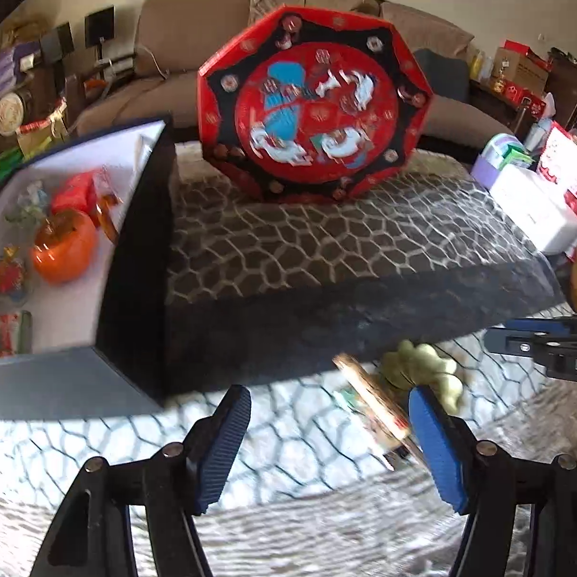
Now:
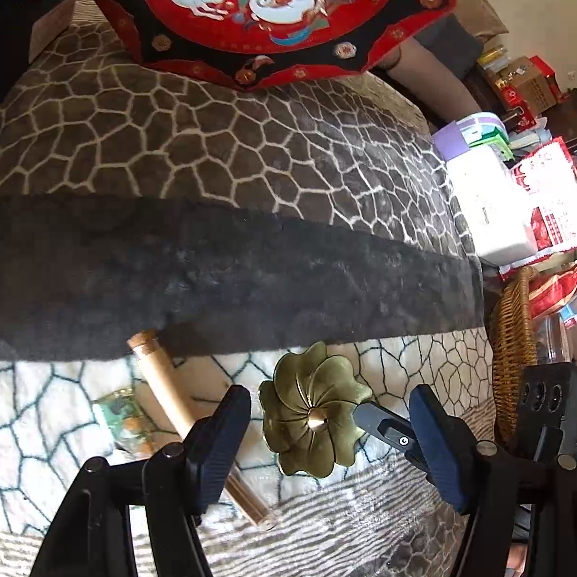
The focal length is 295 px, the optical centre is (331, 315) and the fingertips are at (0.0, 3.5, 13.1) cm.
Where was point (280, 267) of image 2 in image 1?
[415, 303]
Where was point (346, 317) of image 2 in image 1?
[463, 320]
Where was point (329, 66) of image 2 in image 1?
[386, 169]
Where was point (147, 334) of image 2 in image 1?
[342, 355]
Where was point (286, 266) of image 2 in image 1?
[418, 301]
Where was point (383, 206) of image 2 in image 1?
[459, 246]
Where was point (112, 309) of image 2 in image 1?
[330, 345]
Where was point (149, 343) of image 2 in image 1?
[346, 359]
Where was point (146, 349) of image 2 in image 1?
[345, 363]
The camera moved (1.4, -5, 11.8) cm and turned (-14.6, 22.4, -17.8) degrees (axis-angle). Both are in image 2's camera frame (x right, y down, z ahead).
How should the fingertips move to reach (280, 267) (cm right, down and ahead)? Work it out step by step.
In image 1: (415, 303)
Lens distortion: too large to triangulate
Depth by eye ≈ 18.5 cm
Right of the camera = (x - centre x) × depth / focal length = (280 - 331) × 18.5 / 295 = -3.2 cm
Down from the camera = (y - centre y) × depth / focal length = (267 - 315) × 18.5 / 295 = -3.0 cm
Offset = (right, down, depth) - fingertips = (-3.2, -3.0, 18.5) - (0.0, 3.5, 13.1) = (-3.2, -6.5, 5.4) cm
Is that point where the fingertips would close? no
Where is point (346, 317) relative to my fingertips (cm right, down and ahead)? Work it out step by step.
In image 1: (463, 320)
Lens distortion: too large to triangulate
Depth by eye ≈ 21.1 cm
Right of the camera = (x - centre x) × depth / focal length = (346 - 331) × 21.1 / 295 = 1.1 cm
Down from the camera = (y - centre y) × depth / focal length = (317 - 315) × 21.1 / 295 = 0.1 cm
Offset = (right, down, depth) - fingertips = (1.1, 0.1, 21.1) - (0.0, 3.5, 13.1) = (1.1, -3.4, 8.0) cm
Is that point where the fingertips would close? no
